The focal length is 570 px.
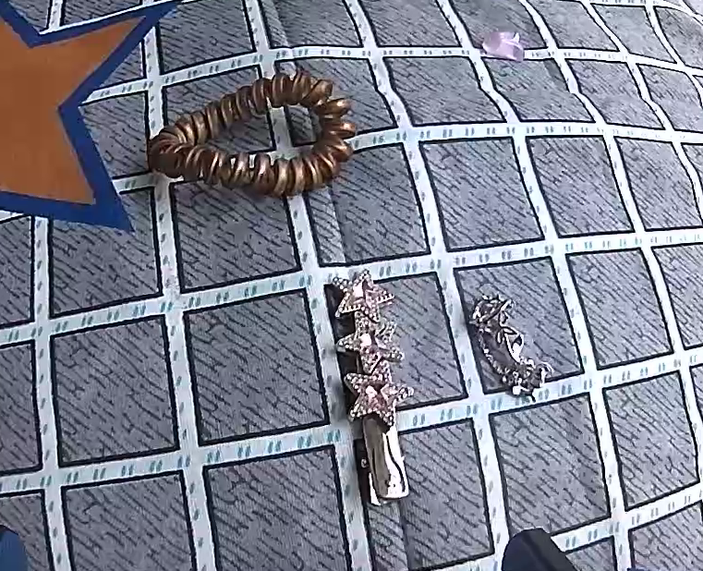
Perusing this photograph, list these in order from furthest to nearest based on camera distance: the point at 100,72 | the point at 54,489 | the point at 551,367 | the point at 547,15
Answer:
the point at 547,15 > the point at 100,72 > the point at 551,367 > the point at 54,489

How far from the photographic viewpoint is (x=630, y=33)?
233 mm

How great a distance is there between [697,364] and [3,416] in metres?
0.22

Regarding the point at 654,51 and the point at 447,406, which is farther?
the point at 654,51

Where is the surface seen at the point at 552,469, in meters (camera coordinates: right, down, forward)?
(0.059, 0.050, 0.149)

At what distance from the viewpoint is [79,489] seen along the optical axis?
0.428 ft

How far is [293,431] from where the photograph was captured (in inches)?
5.66

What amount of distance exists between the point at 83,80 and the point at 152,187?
5.9 cm

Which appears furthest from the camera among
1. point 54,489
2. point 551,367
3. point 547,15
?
point 547,15

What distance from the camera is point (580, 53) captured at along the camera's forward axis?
216mm

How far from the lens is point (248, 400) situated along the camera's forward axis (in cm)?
14.6

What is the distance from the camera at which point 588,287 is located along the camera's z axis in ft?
0.56

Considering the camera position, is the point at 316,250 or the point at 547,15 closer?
the point at 316,250

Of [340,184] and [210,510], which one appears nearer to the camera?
[210,510]

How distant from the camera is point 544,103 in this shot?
7.79 inches

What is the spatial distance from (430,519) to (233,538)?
52 mm

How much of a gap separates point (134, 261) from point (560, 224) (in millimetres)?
134

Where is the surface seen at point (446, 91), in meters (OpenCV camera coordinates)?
(0.036, -0.071, 0.197)

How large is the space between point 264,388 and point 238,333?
17mm

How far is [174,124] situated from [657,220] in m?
0.17

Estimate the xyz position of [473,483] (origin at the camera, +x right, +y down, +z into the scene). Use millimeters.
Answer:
(34, 52, 145)

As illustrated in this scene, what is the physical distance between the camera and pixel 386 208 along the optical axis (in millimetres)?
172

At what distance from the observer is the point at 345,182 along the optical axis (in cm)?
17.5
